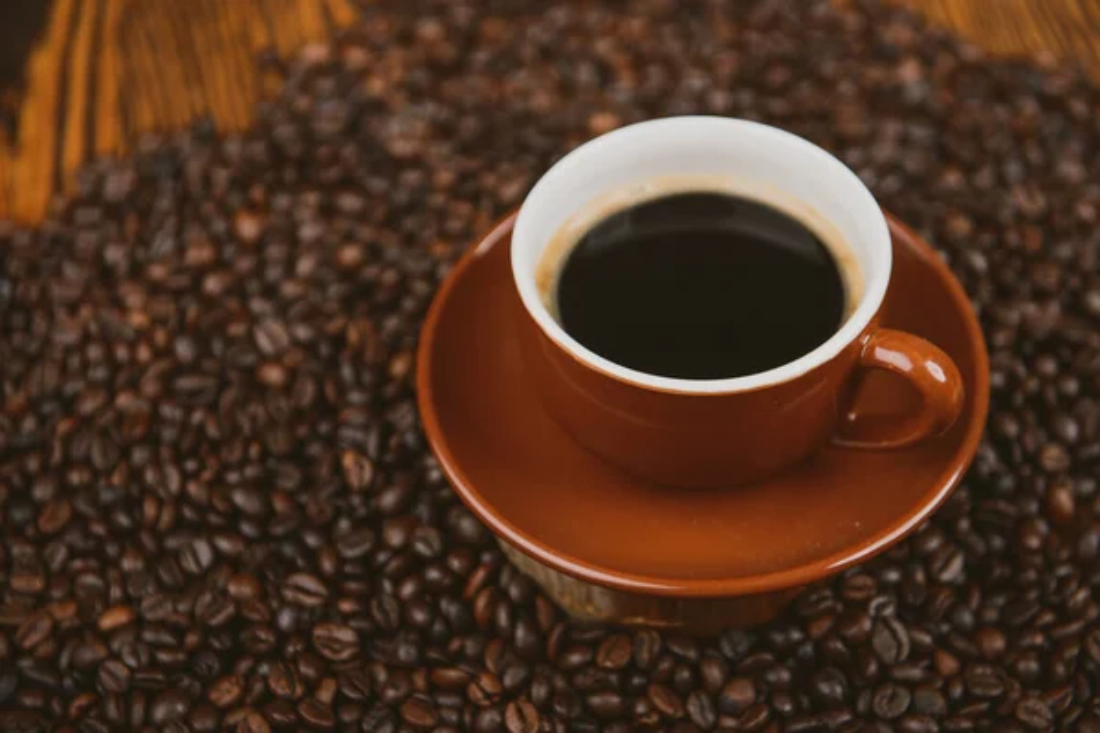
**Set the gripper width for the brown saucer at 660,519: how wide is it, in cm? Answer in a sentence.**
The brown saucer at 660,519 is approximately 12.1 cm in width.

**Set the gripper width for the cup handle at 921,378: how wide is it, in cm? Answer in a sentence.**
The cup handle at 921,378 is approximately 2.6 cm in width.

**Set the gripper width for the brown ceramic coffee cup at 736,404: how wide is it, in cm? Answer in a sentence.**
The brown ceramic coffee cup at 736,404 is approximately 8.3 cm in width.

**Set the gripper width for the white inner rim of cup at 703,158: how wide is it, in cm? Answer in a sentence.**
The white inner rim of cup at 703,158 is approximately 8.5 cm in width.

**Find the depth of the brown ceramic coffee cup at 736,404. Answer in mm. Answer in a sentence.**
The camera is separated from the brown ceramic coffee cup at 736,404 by 397 mm.

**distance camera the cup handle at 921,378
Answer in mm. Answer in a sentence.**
Along the camera's viewing axis, the cup handle at 921,378 is 403 mm out.

